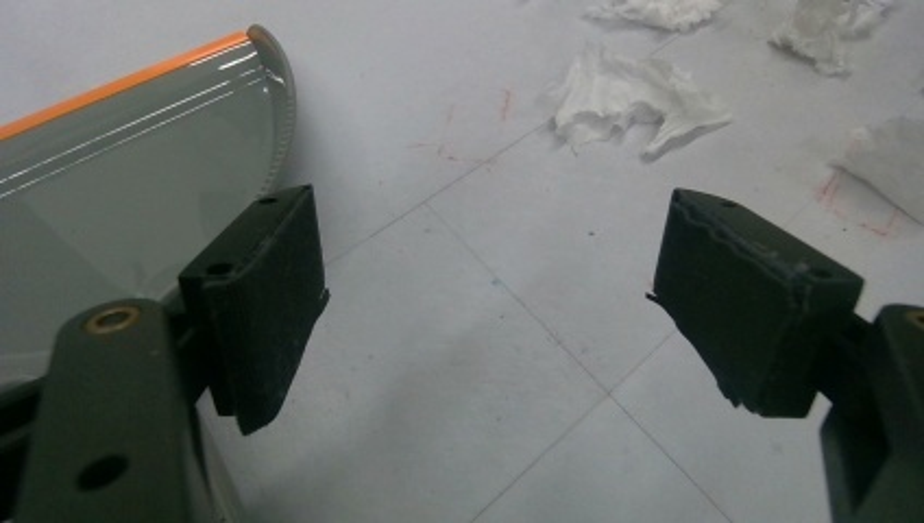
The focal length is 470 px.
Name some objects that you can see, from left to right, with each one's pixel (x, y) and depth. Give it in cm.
crumpled white tissue: [604, 92]; 19.6 cm
crumpled white tissue: [890, 155]; 15.8 cm

